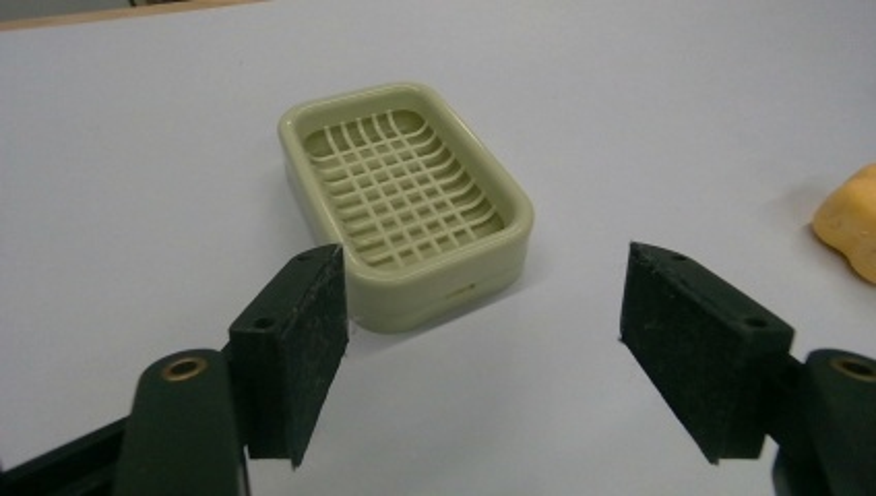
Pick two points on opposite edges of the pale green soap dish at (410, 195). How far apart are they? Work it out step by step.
Physical size ≈ 8.6 cm
Edges: (317, 235), (492, 156)
Size in pixels = √((492 - 317)² + (235 - 156)²) = 192 px
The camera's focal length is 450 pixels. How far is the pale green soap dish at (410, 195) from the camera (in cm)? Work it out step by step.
Distance = focal length × physical size / size in pixels = 450 × 8.6 / 192 = 20.2 cm
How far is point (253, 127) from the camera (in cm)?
26.1
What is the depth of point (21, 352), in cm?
16.9
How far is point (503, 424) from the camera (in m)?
0.163
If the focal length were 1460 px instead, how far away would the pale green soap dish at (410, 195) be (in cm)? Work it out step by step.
Distance = focal length × physical size / size in pixels = 1460 × 8.6 / 192 = 65.4 cm
